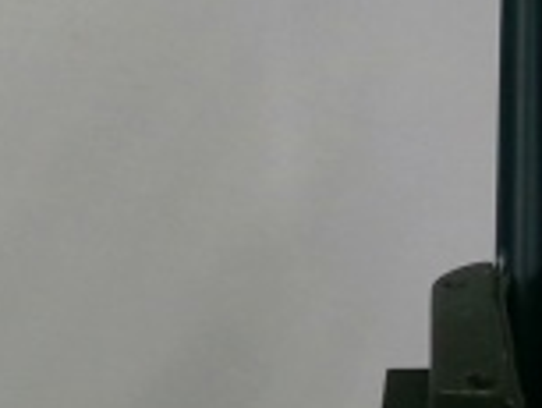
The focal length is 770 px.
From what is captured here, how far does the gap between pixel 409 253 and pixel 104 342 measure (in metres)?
0.078

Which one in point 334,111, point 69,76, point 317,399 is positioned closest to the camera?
point 317,399

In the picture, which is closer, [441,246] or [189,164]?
[441,246]

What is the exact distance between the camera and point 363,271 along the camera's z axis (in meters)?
0.190

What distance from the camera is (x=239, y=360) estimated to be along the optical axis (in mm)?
189

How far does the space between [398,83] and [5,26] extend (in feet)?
0.369

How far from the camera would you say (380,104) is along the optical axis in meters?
0.206

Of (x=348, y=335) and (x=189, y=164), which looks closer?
(x=348, y=335)

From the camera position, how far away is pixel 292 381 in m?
0.184

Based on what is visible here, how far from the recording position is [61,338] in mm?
202

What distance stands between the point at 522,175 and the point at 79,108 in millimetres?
162

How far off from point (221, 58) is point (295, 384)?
0.092 metres

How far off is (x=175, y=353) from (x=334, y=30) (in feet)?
0.315

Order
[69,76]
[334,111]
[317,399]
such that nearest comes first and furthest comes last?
1. [317,399]
2. [334,111]
3. [69,76]

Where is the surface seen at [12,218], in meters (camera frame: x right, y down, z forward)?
(-0.065, 0.004, 0.217)

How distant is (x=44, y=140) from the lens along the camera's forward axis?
22.4 centimetres

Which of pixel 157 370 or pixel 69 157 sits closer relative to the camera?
pixel 157 370

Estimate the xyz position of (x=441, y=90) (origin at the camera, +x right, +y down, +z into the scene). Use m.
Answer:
(0.045, -0.030, 0.203)

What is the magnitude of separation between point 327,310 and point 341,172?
0.037 meters

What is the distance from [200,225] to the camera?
20.4 centimetres

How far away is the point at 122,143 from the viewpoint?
21.8 centimetres

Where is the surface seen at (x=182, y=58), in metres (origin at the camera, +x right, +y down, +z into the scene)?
(-0.023, -0.039, 0.224)

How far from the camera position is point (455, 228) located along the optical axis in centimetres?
18.8
